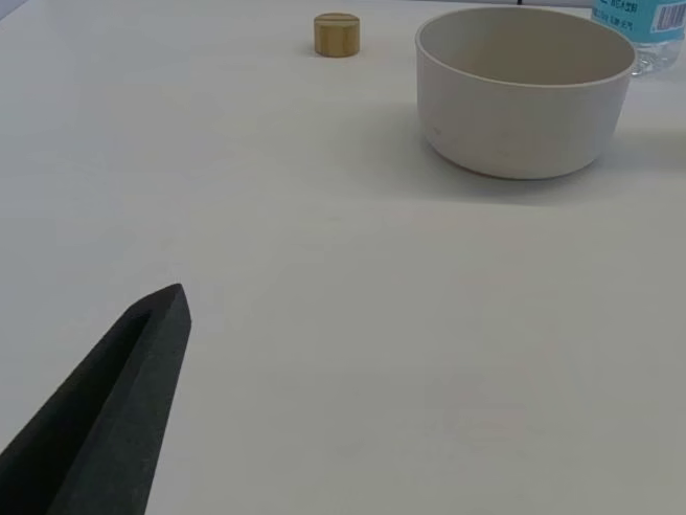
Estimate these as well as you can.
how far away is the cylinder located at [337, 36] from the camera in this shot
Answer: 46.3 cm
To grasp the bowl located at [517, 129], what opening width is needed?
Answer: 10.3 cm
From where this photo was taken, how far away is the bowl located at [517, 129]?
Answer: 32.3 cm
